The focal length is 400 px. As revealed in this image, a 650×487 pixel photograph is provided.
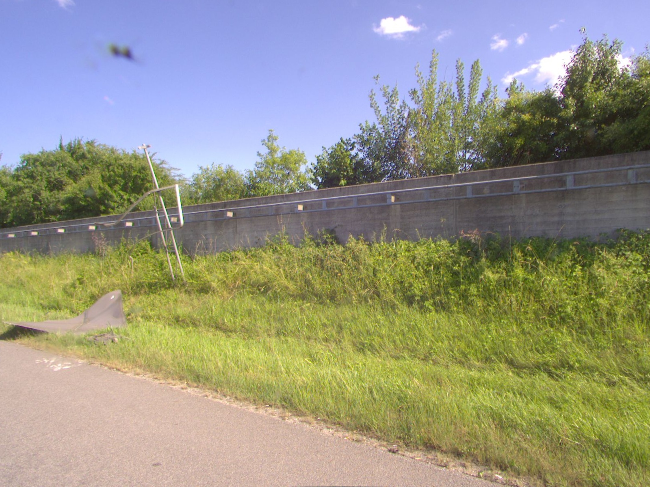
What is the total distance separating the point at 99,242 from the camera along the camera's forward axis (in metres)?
13.7

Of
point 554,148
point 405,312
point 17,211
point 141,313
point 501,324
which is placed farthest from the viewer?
point 17,211

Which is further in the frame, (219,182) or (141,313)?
(219,182)

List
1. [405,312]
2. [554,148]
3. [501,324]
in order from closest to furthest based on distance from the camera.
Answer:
[501,324] < [405,312] < [554,148]

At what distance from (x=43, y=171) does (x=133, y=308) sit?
46.5ft

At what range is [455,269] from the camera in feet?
22.0

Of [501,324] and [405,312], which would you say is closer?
[501,324]

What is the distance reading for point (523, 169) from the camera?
7256 millimetres

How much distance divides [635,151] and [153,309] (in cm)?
1072

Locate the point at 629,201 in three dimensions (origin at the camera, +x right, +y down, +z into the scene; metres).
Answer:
(4.98, -0.66, 6.39)

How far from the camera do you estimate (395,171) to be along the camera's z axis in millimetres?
10969

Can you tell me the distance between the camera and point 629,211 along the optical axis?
638 centimetres

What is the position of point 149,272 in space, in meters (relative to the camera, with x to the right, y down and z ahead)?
(-4.96, 0.79, 11.42)

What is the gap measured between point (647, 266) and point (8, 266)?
22.1m

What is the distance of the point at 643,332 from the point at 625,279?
0.80 meters

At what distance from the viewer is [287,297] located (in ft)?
27.6

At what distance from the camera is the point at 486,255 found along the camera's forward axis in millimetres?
6873

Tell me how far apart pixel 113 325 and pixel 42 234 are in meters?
13.1

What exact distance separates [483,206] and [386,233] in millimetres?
2093

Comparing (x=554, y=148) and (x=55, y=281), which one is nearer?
(x=554, y=148)

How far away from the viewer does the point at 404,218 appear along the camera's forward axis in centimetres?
857

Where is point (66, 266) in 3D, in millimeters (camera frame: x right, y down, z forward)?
(-9320, 820, 14674)

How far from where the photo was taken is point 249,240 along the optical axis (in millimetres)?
11180
